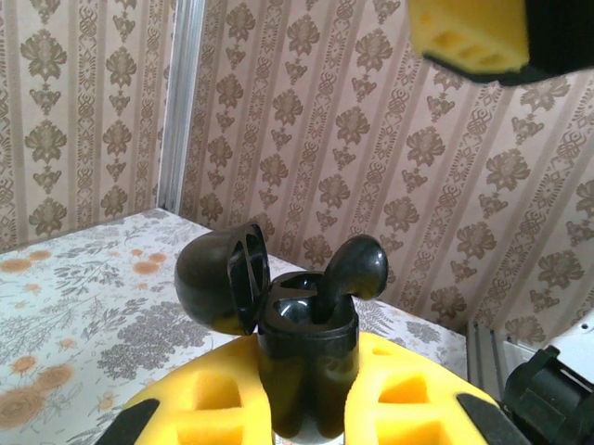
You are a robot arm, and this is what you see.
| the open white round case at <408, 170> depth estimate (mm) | No open white round case in view |
| the spot at pixel <334, 126> distance from lens (mm) | 706 |
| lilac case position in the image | Lilac case not found |
| can see the open black case | Yes |
